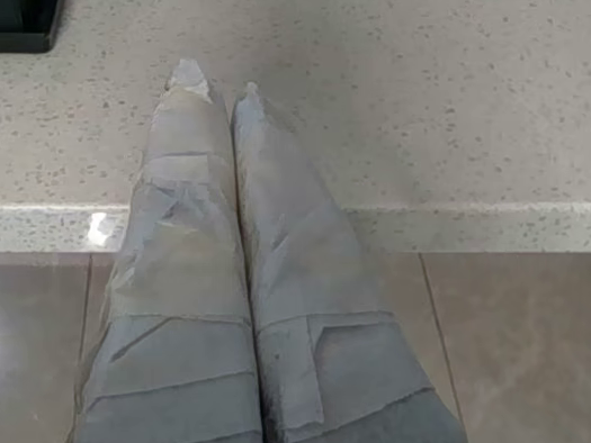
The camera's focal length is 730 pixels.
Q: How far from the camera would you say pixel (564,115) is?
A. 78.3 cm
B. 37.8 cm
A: B
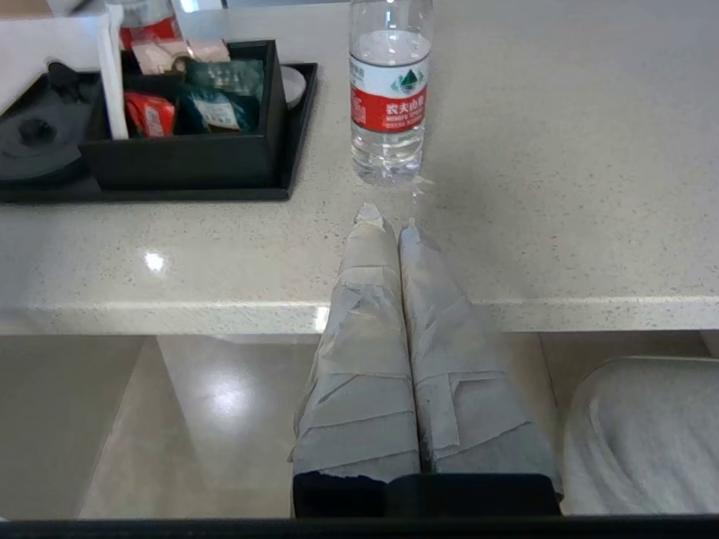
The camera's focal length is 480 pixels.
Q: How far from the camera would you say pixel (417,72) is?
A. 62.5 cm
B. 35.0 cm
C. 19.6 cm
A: B
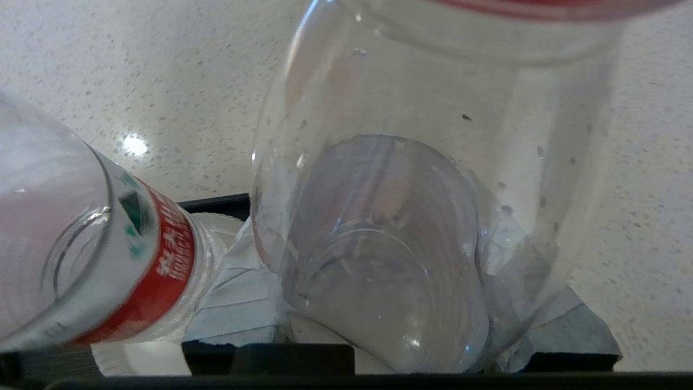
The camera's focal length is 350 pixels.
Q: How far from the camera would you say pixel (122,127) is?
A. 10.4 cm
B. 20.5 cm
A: B
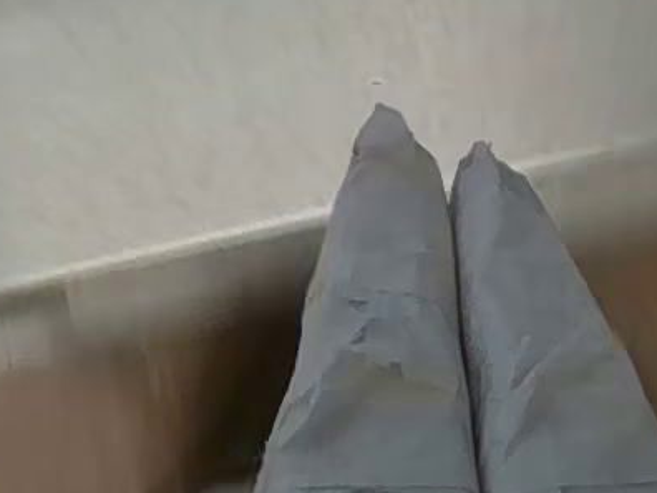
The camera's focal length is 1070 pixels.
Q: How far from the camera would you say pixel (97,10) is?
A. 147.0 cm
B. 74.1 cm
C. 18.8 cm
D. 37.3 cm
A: D
